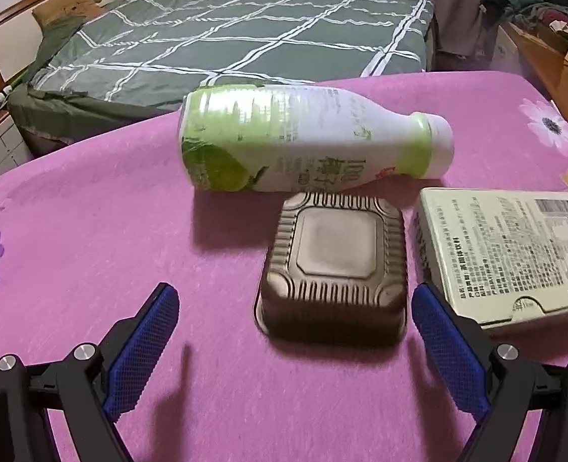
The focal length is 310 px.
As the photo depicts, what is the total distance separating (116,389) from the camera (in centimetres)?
6.3

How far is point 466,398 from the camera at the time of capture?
0.063 meters

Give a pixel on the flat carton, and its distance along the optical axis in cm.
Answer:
(516, 251), 10.9 cm

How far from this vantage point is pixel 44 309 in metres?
0.134

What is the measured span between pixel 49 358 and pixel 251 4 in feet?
5.329

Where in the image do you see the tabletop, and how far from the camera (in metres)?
(94, 256), 0.153 metres

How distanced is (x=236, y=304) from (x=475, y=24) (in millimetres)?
2827

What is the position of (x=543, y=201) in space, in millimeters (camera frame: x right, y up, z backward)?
(140, 12, -123)

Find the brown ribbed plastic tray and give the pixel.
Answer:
[335,271]

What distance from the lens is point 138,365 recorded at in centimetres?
7.9

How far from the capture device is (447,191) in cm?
13.3

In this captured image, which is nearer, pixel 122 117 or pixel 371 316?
pixel 371 316

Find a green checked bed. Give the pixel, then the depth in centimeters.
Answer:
(244, 30), 92.5 centimeters

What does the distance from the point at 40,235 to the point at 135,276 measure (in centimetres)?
8.8

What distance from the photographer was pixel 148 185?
0.588 ft

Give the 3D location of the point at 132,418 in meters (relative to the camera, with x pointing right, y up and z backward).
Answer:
(-0.066, -0.083, -0.105)

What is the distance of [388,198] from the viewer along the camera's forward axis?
0.556 ft

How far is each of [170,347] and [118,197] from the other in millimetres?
102

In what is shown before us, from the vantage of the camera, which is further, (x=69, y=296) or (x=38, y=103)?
(x=38, y=103)

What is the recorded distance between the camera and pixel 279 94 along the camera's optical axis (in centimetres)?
14.5

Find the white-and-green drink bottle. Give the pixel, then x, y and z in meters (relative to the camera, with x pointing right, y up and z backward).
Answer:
[310,138], at (0.012, 0.043, -0.138)
